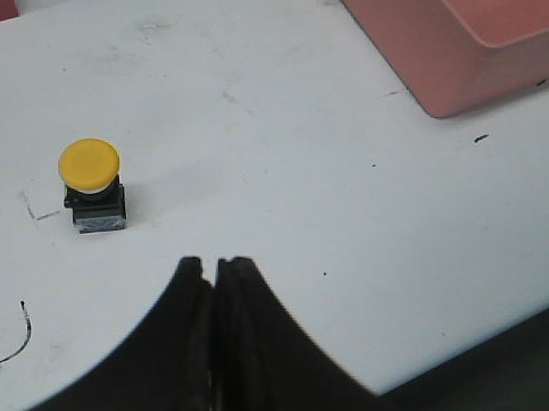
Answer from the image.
How wide is the yellow-capped push button at (89, 165), for grasping purposes?
3.7 cm

What's the as-the-crow-flies distance from the salmon-pink plastic bin at (473, 8) to the yellow-capped push button at (89, 165)?
41.7 cm

